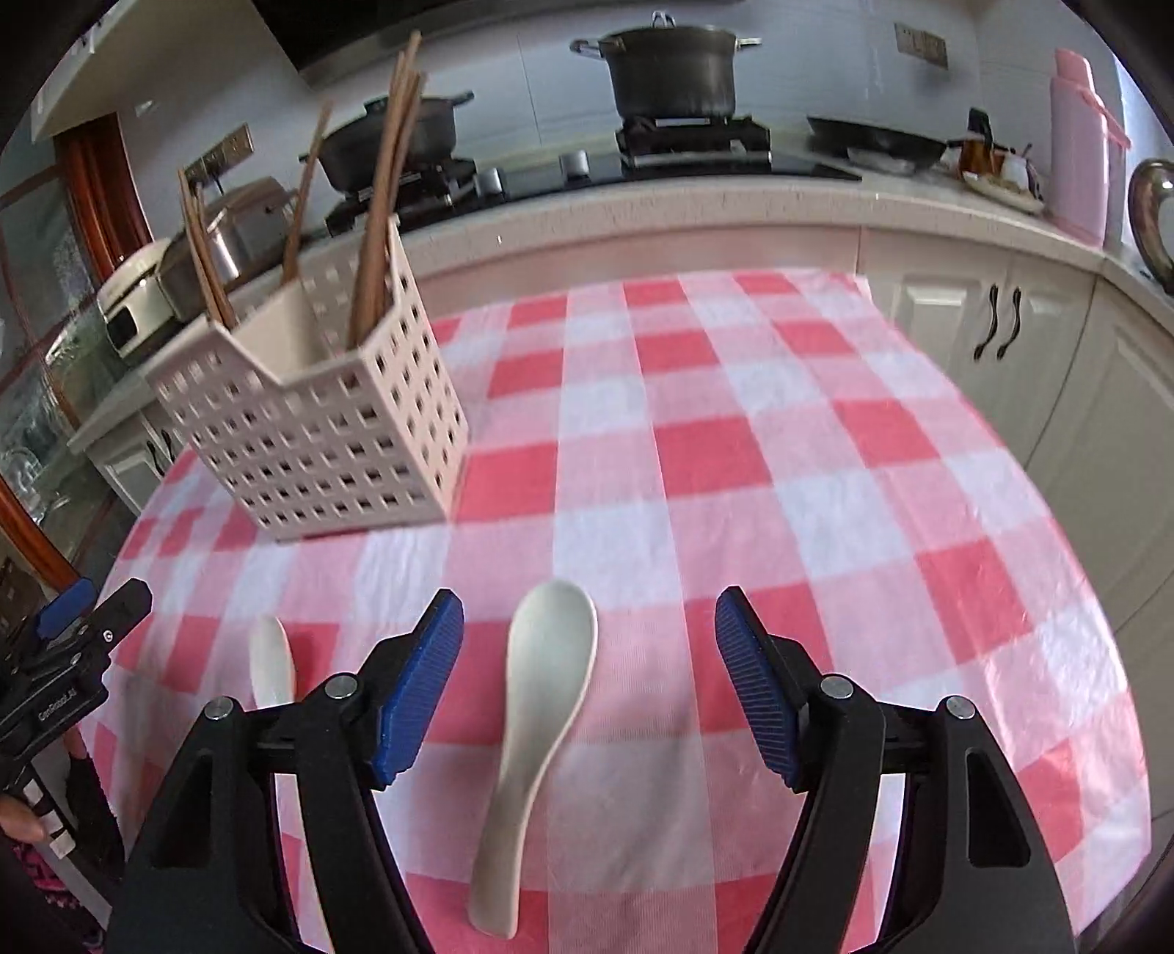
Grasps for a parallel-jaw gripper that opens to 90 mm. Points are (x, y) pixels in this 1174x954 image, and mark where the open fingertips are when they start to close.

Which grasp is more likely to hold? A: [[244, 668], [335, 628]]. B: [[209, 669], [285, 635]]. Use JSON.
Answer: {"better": "A", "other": "finger_hits_object"}

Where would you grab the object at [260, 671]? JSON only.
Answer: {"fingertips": [[242, 677], [336, 666]]}

